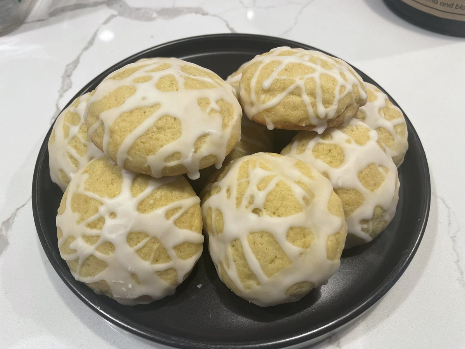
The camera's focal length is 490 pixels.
When the spot at pixel (453,201) and the stack of cookies are compared by camera distance, the farther is the spot at pixel (453,201).
The scene depth at the glazed cookie at (163,118) is twenty-three centimetres.
In this photo, of the spot at pixel (320,183) and the spot at pixel (445,249), the more distant one is the spot at pixel (445,249).
The z-distance from the camera to the spot at pixel (93,208) is twenty-four centimetres.
The distance of the glazed cookie at (163,118) from the stack of cookies at (230,175) is about five centimetres.
